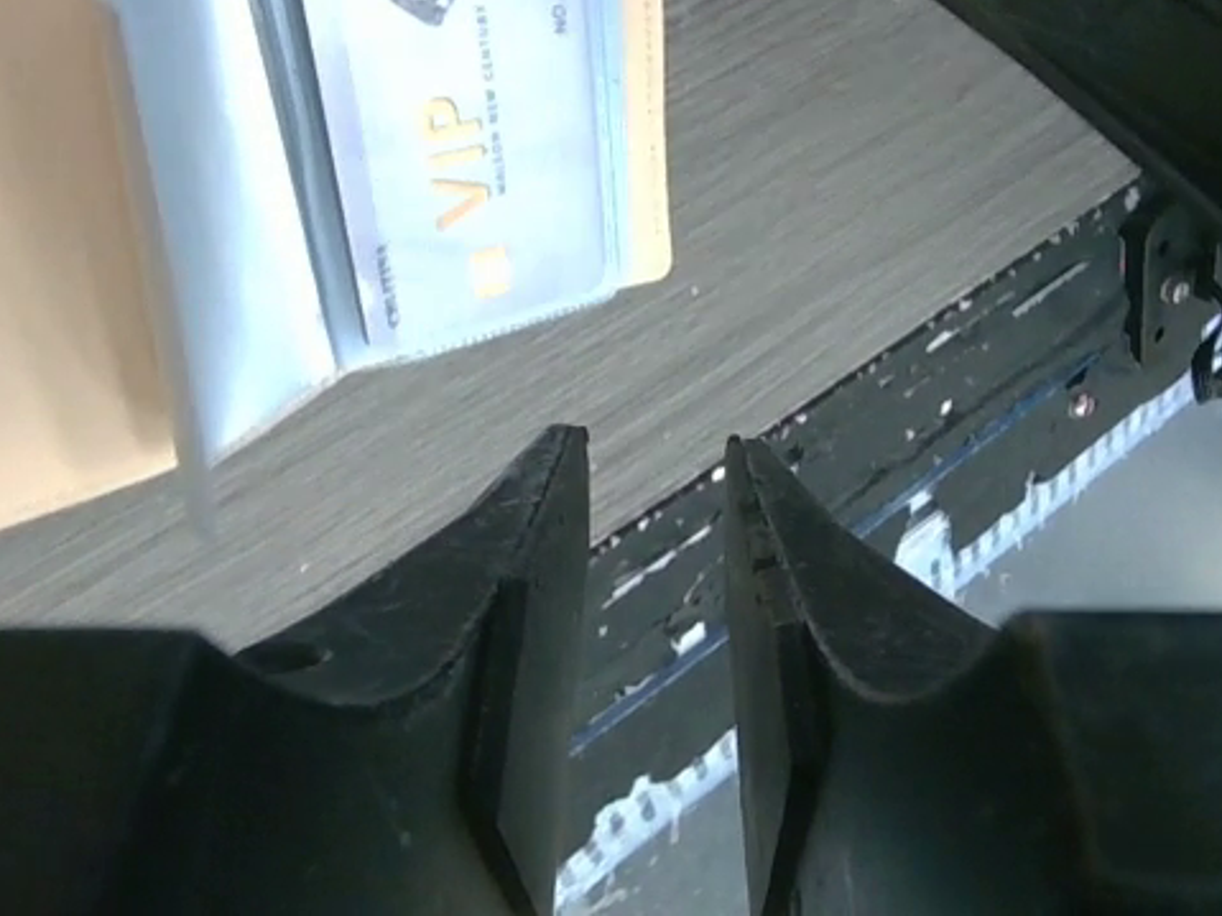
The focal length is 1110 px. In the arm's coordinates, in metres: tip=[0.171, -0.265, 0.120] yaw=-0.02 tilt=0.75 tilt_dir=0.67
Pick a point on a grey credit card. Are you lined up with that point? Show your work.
Grey credit card: at (457, 113)
Going straight down, the gripper lands at: (388, 249)
Gap right in the image ≈ 0.015 m
Gap up in the image ≈ 0.025 m
Image right, in the arm's axes = (cos(yaw), sin(yaw)) = (cos(-0.02), sin(-0.02)) = (1.000, -0.020)
Image up, in the arm's axes = (-sin(yaw), cos(yaw)) = (0.020, 1.000)
Move = gap right × image right + gap up × image up = 0.015 × (1.000, -0.020) + 0.025 × (0.020, 1.000) = (0.015, 0.025) m
New position = tip + move = (0.171, -0.265) + (0.015, 0.025) = (0.186, -0.240) m
Length of the move = √(0.015² + 0.025²) = 0.029 m
Lined up (within 0.02 m)? 0.029 ≥ 0.02, so no
